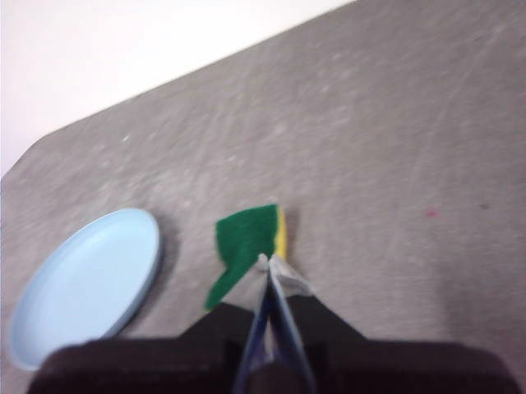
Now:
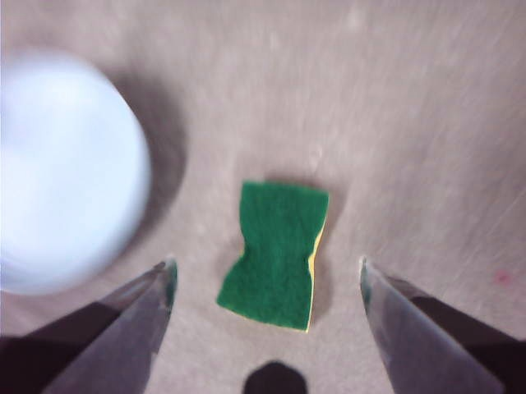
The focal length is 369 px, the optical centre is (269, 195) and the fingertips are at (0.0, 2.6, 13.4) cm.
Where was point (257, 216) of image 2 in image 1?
[228, 237]
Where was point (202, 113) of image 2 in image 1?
[189, 213]
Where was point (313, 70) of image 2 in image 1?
[259, 161]
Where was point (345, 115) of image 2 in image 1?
[286, 173]
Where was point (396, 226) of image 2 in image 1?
[340, 216]
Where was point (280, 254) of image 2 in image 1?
[247, 251]
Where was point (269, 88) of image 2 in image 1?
[232, 181]
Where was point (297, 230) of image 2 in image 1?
[258, 232]
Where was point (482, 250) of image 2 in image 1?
[407, 204]
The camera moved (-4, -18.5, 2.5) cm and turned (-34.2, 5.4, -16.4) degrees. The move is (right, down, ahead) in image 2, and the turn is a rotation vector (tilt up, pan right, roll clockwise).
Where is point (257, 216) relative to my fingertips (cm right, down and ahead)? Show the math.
In image 1: (228, 237)
Lens distortion: small
Corrected for the turn = (228, 237) rotated by (34.2, -5.4, 16.4) degrees = (207, -19)
Disparity in y = -19 - 216 = -235 px
Pixels from centre = -19 - 195 = -214 px
Depth = (focal length * move down - pixels from centre * move ahead) / disparity = (369 * (-18.5) - (-214) * 2.5) / (-235) = (-6826.5 - (-535)) / (-235) = -6291.5 / (-235) = 26.8 cm
Right of the camera = (x - centre x) * depth / focal length = (257 - 269) * 26.8 / 369 = -0.9 cm
Down from the camera = (y - centre y) * depth / focal length = (216 - 195) * 26.8 / 369 = 1.5 cm
From the fingertips = (right, down, depth) - fingertips = (-0.9, 1.5, 26.8) - (0.0, 2.6, 13.4) = (-0.9, -1.1, 13.4) cm
Between the fingers? no
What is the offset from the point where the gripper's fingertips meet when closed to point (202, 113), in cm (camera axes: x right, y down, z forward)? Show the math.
In image 1: (189, 213)
Lens distortion: small
Corrected for the turn = (189, 213) rotated by (34.2, -5.4, 16.4) degrees = (166, -68)
Disparity in y = -68 - 113 = -181 px
Pixels from centre = -68 - 195 = -263 px
Depth = (focal length * move down - pixels from centre * move ahead) / disparity = (369 * (-18.5) - (-263) * 2.5) / (-181) = (-6826.5 - (-657.5)) / (-181) = -6169 / (-181) = 34.1 cm
Right of the camera = (x - centre x) * depth / focal length = (202 - 269) * 34.1 / 369 = -6.2 cm
Down from the camera = (y - centre y) * depth / focal length = (113 - 195) * 34.1 / 369 = -7.6 cm
From the fingertips = (right, down, depth) - fingertips = (-6.2, -7.6, 34.1) - (0.0, 2.6, 13.4) = (-6.2, -10.2, 20.7) cm
Between the fingers? no
